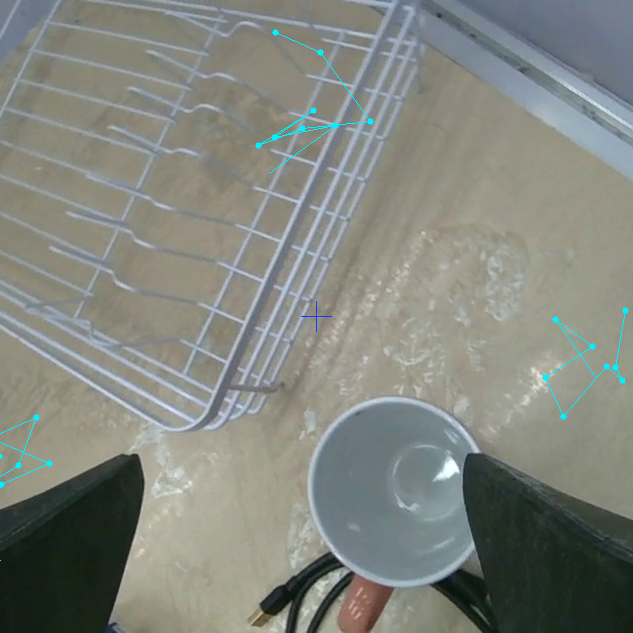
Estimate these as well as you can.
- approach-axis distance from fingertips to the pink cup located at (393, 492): 10.2 cm
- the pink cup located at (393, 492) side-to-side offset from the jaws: Right by 5.6 cm
